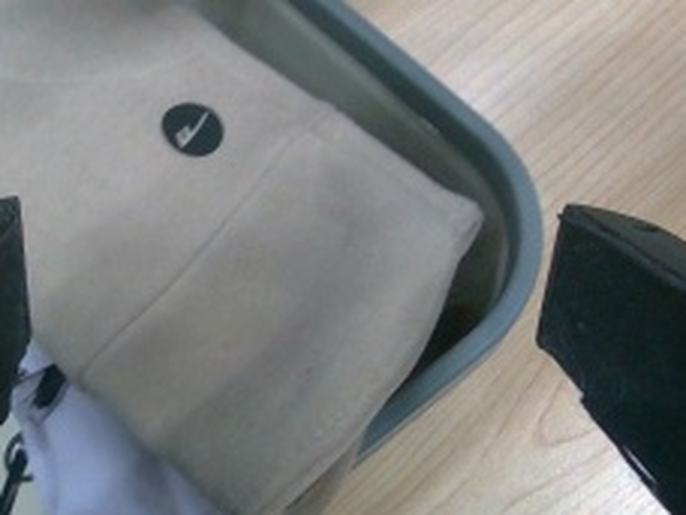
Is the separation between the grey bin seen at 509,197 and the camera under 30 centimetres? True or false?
true
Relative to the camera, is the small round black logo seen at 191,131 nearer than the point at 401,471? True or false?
true
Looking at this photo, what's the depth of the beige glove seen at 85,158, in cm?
14.4 centimetres
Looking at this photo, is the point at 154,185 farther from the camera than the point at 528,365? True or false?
false
